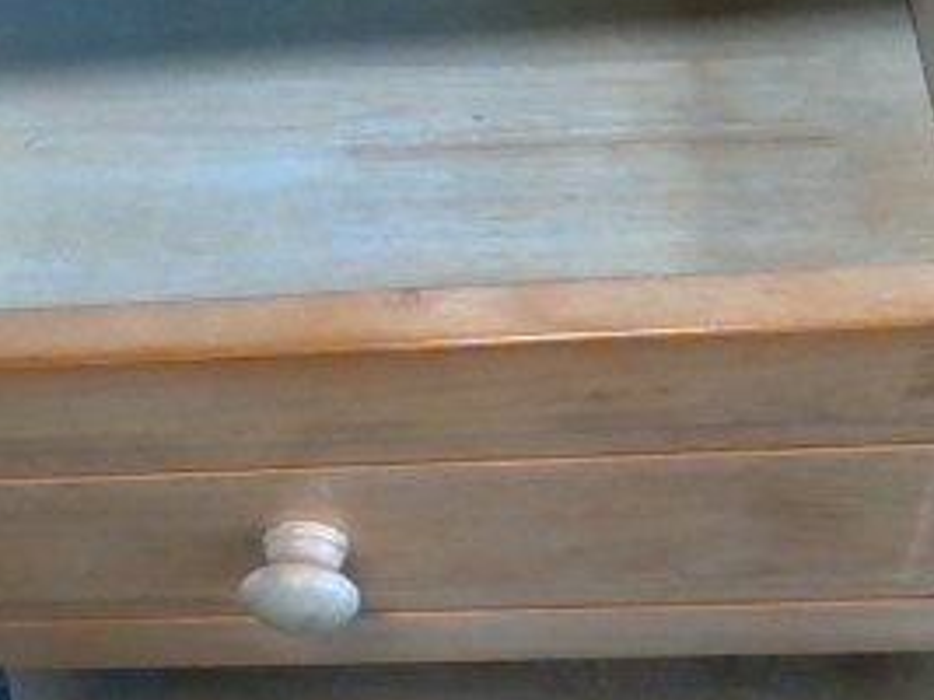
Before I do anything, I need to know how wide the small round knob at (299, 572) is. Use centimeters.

2.2 cm

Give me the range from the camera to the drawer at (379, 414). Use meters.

0.263 m

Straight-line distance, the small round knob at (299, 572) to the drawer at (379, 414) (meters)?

0.053 m

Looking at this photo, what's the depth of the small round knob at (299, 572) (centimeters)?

29.9 cm

